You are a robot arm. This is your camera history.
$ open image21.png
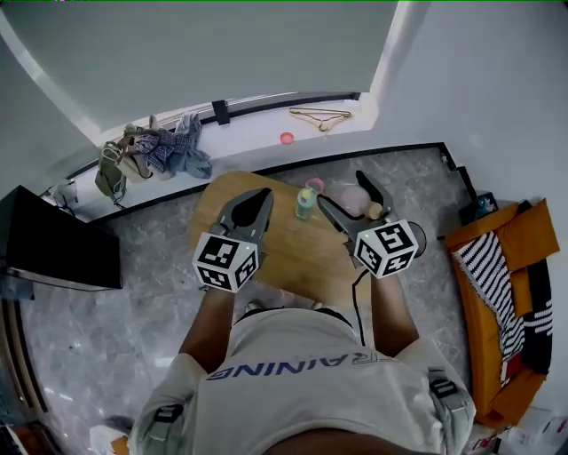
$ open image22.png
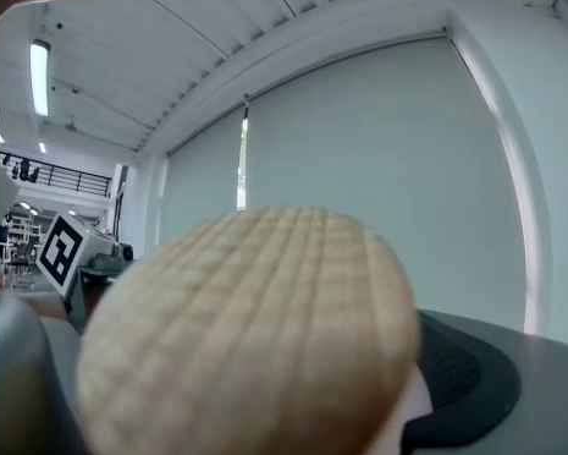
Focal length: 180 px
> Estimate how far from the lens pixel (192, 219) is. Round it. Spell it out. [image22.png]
six feet
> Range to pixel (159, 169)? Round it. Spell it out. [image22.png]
eight feet
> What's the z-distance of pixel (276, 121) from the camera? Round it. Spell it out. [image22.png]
four feet
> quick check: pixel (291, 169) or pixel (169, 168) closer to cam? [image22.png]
pixel (291, 169)
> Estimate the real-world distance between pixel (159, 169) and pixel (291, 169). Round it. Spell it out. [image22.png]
eight feet
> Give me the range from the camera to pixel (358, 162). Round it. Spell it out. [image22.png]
three feet
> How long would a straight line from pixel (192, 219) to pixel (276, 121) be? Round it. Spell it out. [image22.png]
four feet
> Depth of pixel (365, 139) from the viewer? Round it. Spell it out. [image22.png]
three feet
